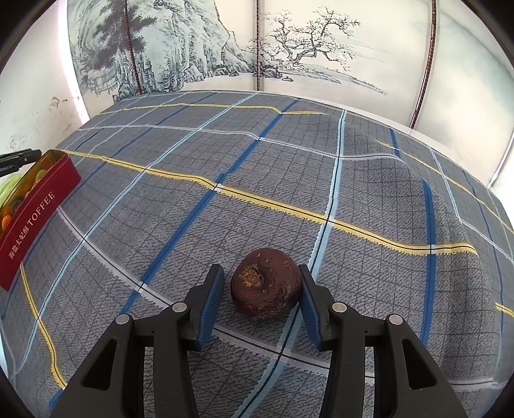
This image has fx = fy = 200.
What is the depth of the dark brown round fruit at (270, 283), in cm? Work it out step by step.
Actual size: about 3.6 cm
Edges: (230, 283), (301, 283)
Size in pixels = 301 - 230 = 71 px
Distance from the camera = focal length * actual size / size in pixels = 200 * 3.6 / 71 = 10.1 cm
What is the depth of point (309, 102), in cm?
33.1
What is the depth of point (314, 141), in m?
0.21
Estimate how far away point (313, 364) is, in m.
0.08
